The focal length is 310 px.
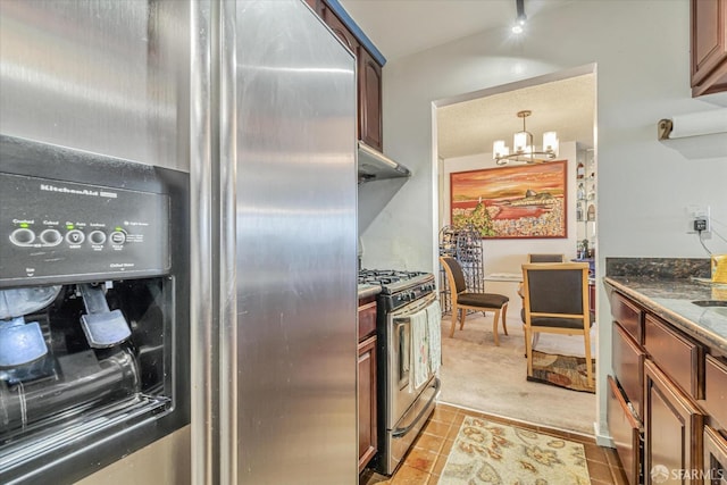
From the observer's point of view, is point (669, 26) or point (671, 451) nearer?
point (671, 451)

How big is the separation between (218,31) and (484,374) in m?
2.93

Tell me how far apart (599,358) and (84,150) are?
2405mm

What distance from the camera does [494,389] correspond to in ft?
8.02

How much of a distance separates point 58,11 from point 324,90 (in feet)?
2.07

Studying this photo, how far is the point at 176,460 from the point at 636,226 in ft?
7.41

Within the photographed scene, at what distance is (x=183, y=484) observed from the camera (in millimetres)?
572

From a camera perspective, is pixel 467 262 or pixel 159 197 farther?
pixel 467 262

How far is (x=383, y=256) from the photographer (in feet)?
8.24

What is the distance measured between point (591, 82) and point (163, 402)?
3791mm

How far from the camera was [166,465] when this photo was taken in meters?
0.55

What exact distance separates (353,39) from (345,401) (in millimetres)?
2117

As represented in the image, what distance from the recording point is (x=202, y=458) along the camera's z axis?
569 mm

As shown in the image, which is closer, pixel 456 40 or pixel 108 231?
pixel 108 231

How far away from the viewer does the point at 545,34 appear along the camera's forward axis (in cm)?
195

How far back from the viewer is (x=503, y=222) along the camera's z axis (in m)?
4.97

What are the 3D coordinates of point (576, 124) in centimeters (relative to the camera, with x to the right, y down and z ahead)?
(272, -151, 402)

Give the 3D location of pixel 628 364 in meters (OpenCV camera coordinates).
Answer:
(1.20, 0.55, 1.42)

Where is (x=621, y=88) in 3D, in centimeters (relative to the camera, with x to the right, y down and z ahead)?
(145, -86, 176)

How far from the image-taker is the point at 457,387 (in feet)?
8.11

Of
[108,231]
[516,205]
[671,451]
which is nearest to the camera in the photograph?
[108,231]

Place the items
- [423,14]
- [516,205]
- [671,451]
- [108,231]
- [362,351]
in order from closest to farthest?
1. [108,231]
2. [671,451]
3. [362,351]
4. [423,14]
5. [516,205]

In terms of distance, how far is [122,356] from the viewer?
58 cm
